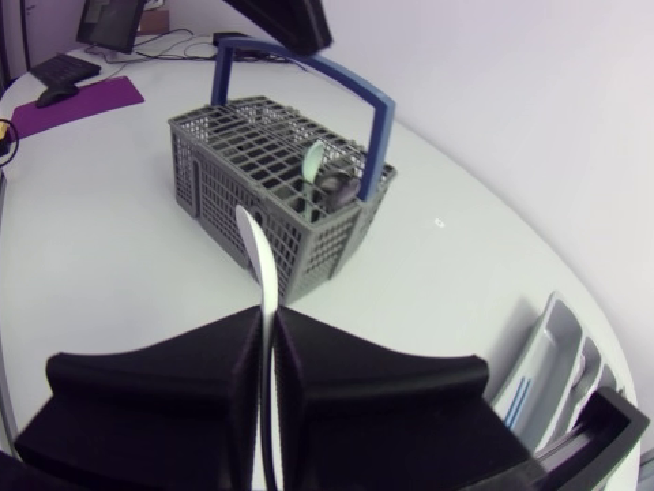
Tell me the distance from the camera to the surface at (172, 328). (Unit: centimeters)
26.0 cm

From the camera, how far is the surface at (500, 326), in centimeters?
37.5 cm

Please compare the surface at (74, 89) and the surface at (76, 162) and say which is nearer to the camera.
The surface at (76, 162)

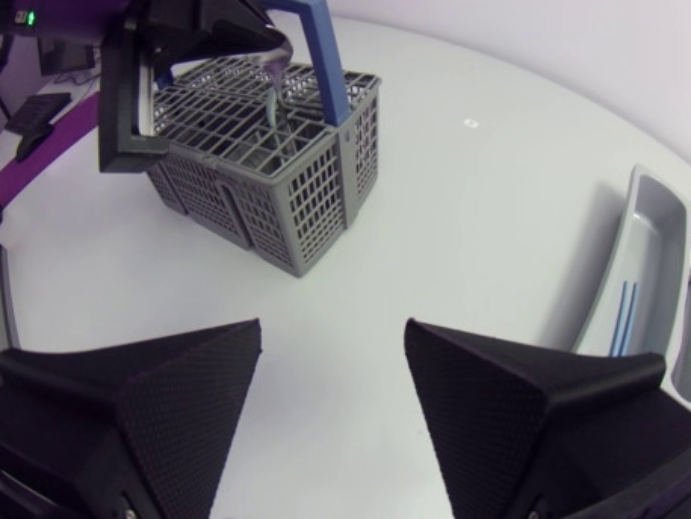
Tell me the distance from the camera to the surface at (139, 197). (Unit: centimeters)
37.6 cm

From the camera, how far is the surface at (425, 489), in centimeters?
19.4 cm

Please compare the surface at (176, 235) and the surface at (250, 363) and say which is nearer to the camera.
The surface at (250, 363)

